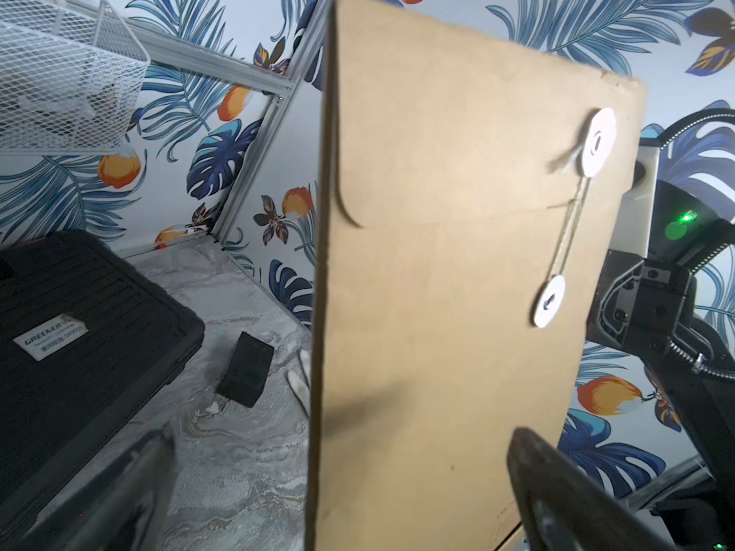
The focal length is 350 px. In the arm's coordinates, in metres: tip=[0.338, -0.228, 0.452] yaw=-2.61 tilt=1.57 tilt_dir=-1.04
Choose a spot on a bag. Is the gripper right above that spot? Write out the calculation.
Bag: at (444, 336)
Going straight down, the gripper lands at: (316, 479)
Offset right in the image: about 0.026 m
Offset up in the image: about 0.035 m
Image right, in the arm's axes = (cos(yaw), sin(yaw)) = (cos(-2.61), sin(-2.61)) = (-0.862, -0.507)
Image up, in the arm's axes = (-sin(yaw), cos(yaw)) = (0.507, -0.862)
Move = offset right * image right + offset up * image up = 0.026 * (-0.862, -0.507) + 0.035 * (0.507, -0.862) = (-0.005, -0.043) m
Target = tip + move = (0.338, -0.228) + (-0.005, -0.043) = (0.333, -0.271) m
Distance to move = sqrt((-0.005)^2 + (-0.043)^2) = 0.043 m
Lined up (within 0.02 m)? 0.043 >= 0.02, so no
